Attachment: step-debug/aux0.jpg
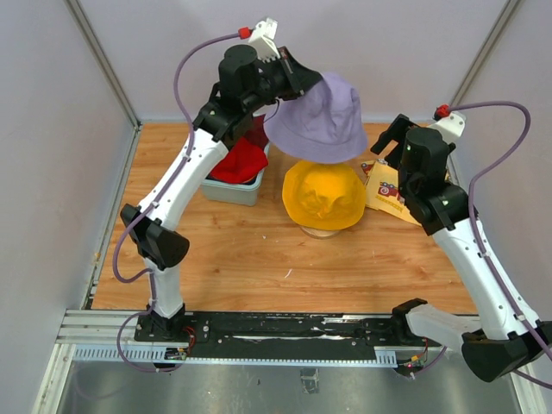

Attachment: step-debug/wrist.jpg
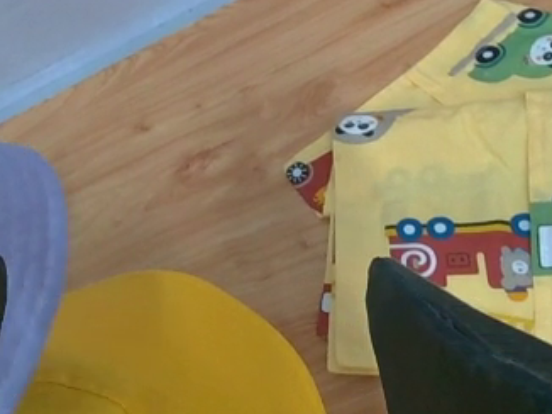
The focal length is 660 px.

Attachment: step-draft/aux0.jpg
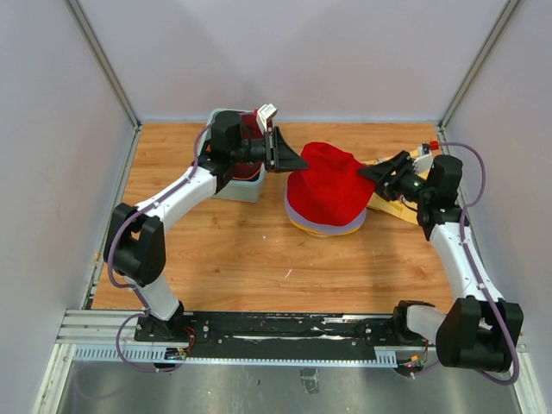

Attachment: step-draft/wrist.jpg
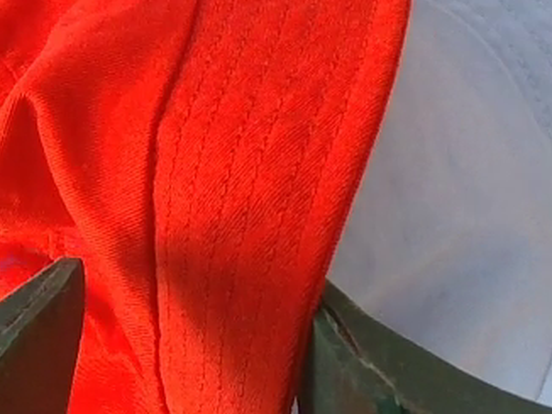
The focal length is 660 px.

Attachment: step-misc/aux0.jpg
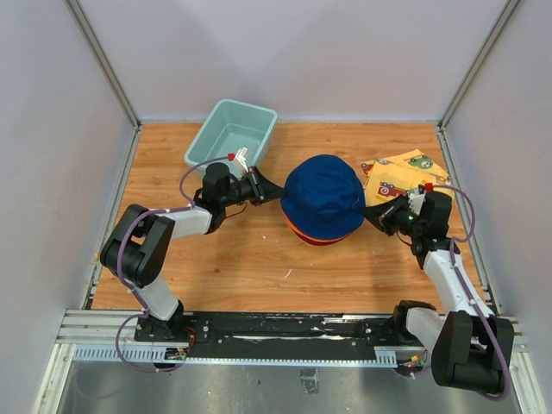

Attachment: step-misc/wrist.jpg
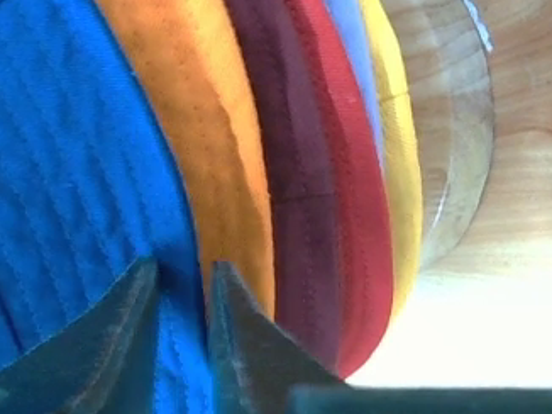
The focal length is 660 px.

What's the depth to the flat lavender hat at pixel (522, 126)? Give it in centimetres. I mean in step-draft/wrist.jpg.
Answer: 19 centimetres
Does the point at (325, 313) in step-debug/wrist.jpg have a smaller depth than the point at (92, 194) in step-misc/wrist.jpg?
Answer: nope
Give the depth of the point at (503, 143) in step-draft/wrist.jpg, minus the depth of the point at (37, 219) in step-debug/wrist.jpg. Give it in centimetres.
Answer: -4 centimetres
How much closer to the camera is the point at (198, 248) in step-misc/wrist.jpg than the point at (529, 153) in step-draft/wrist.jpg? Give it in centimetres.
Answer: 5 centimetres
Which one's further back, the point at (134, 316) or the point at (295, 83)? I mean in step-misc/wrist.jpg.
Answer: the point at (295, 83)
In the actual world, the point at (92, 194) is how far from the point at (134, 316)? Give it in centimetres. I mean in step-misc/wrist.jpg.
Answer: 5 centimetres
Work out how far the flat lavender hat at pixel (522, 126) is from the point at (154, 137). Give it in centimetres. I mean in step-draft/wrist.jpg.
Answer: 11 centimetres
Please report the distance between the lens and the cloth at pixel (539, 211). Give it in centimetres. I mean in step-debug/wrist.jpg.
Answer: 46 centimetres
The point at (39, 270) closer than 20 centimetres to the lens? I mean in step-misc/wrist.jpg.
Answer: yep
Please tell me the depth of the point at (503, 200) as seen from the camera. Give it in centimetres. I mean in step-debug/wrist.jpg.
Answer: 48 centimetres
